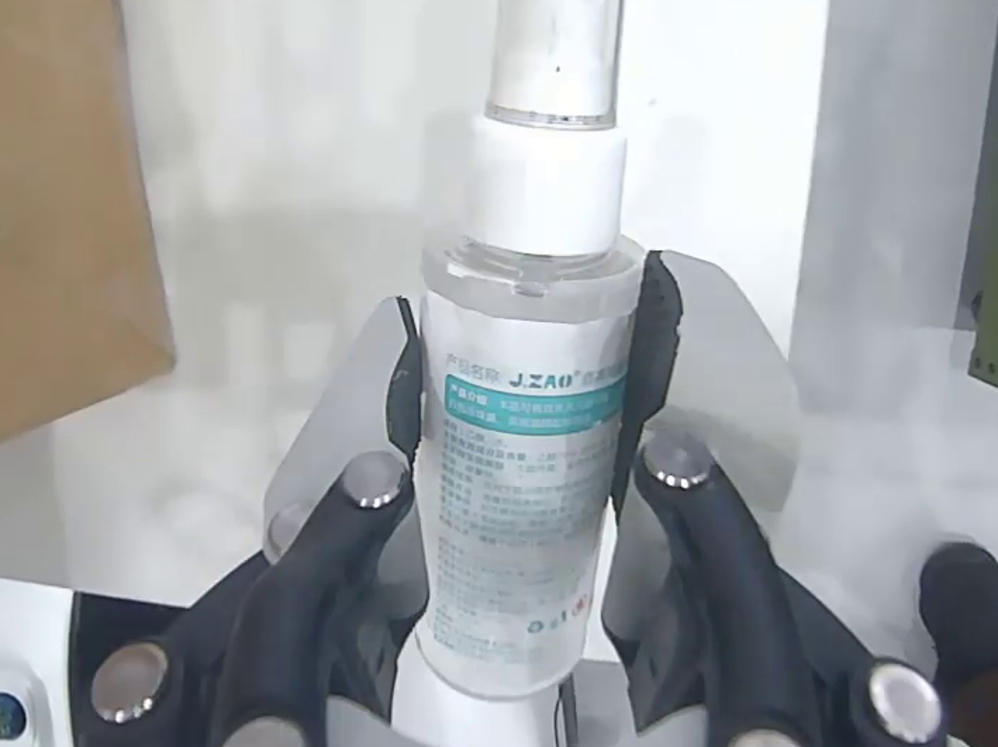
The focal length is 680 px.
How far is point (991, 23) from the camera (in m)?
0.75
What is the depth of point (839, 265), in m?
0.80
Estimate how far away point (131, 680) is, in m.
0.07
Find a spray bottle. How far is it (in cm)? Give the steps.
Pixel: (529, 307)
Opposite edges: (423, 306), (633, 310)
Apparent span = √((633 - 423)² + (310 - 306)²) = 210 px
True span ≈ 3.3 cm
Distance from the camera = focal length · true span / apparent span = 680 · 3.3 / 210 = 10.7 cm
